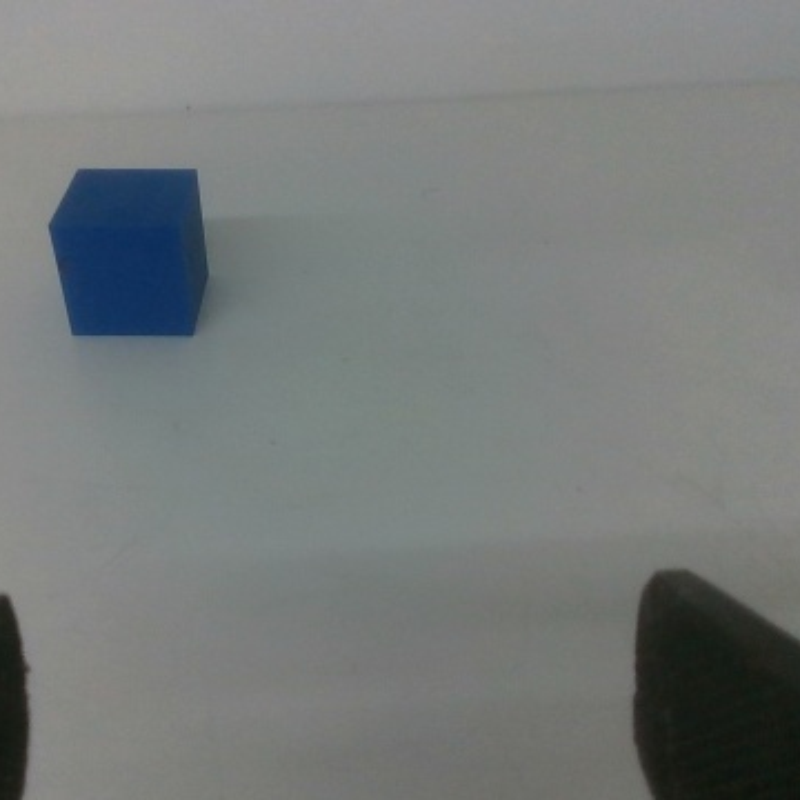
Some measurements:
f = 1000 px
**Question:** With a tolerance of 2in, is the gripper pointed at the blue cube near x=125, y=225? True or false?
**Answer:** false

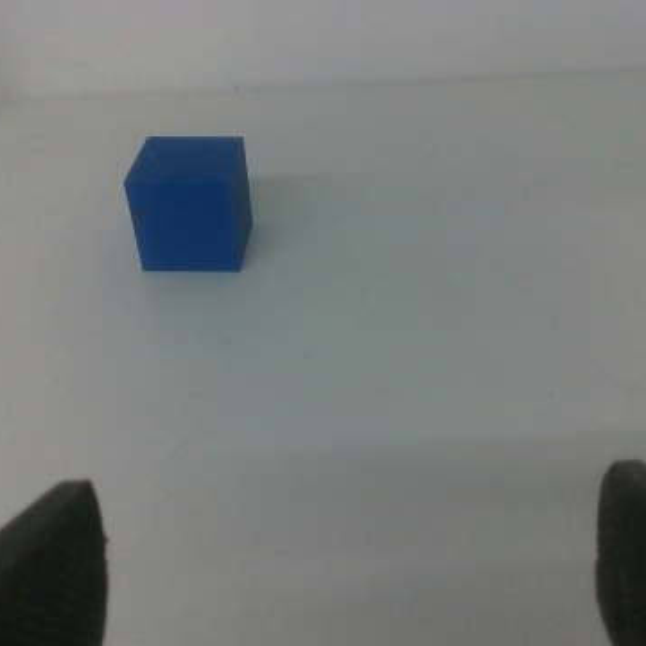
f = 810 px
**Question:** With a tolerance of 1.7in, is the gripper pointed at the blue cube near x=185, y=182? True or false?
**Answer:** false

